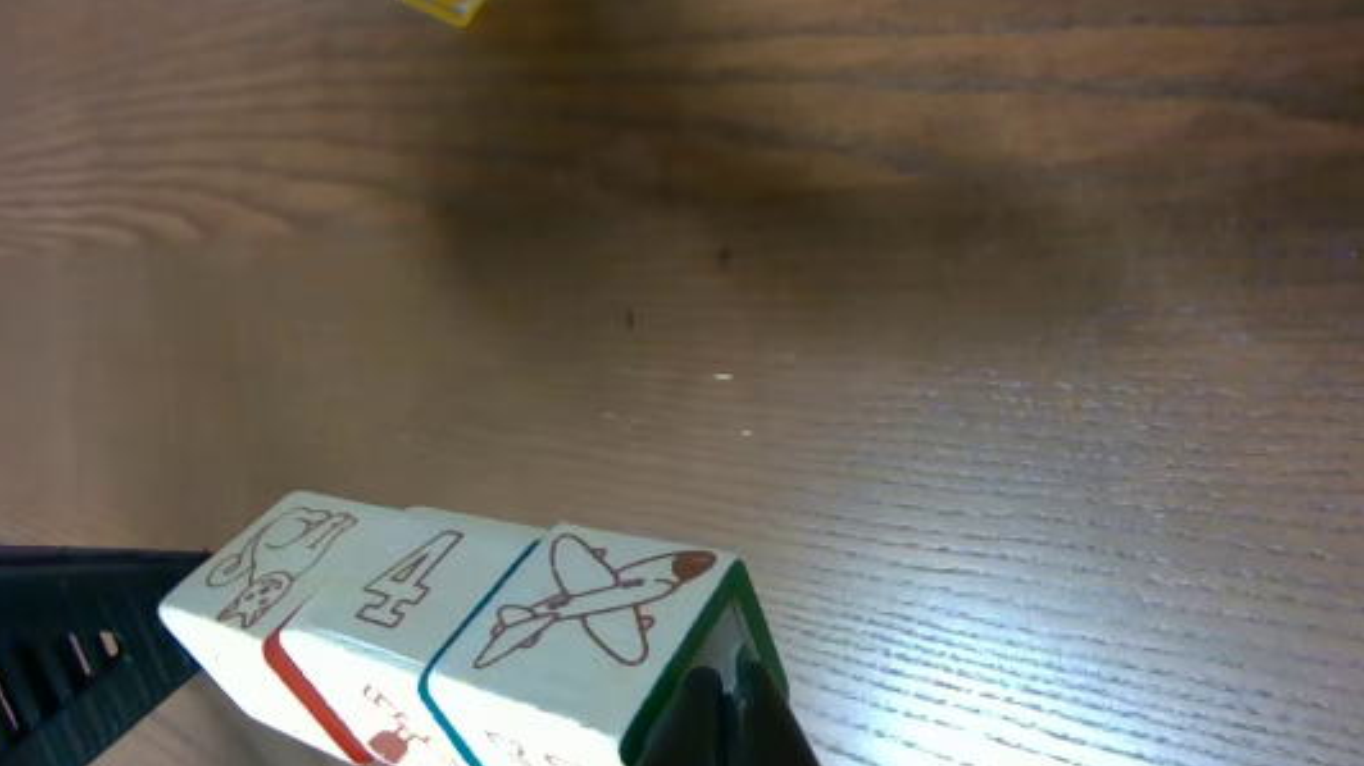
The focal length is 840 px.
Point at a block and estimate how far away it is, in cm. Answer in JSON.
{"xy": [619, 611], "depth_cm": 9.9}
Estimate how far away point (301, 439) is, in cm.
35.3
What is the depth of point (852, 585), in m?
0.223
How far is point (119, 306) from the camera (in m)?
0.433
